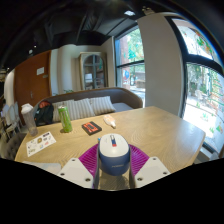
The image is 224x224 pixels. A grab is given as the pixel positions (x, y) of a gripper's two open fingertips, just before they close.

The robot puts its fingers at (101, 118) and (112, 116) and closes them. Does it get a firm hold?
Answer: No

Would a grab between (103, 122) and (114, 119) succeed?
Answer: Yes

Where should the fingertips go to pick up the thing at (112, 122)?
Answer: [[103, 122], [115, 120]]

